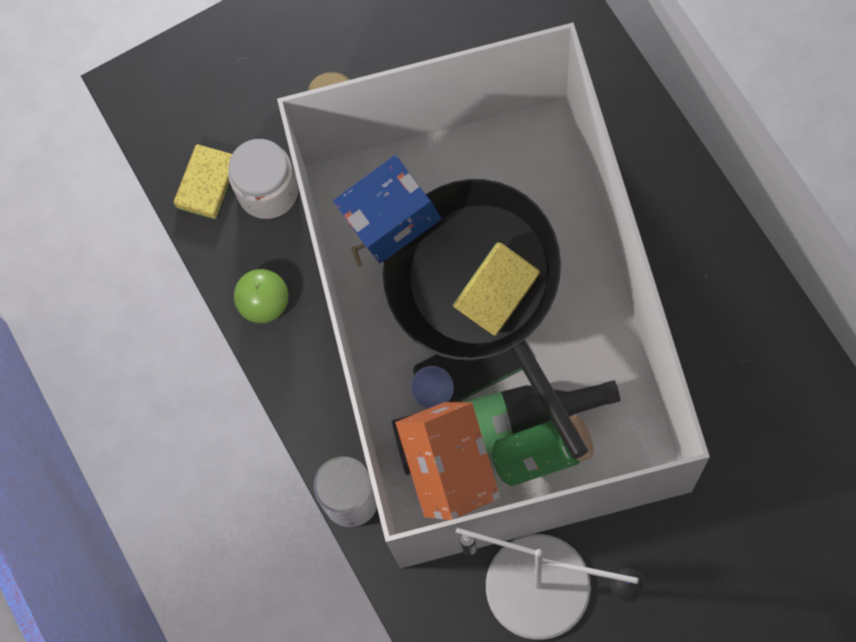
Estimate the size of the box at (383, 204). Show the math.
Actual size ≈ 10.5 cm
Edge pixels: (364, 177), (411, 241)
Size in pixels = √((411 − 364)² + (241 − 177)²) = 79 px
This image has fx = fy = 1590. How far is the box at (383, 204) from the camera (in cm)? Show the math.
Distance = focal length × actual size / size in pixels = 1590 × 10.5 / 79 = 211.3 cm
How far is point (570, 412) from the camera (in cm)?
210.1
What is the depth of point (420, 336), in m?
2.088
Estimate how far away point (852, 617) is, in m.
2.051
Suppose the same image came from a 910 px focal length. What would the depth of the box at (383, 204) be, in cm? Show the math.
Distance = focal length × actual size / size in pixels = 910 × 10.5 / 79 = 120.9 cm
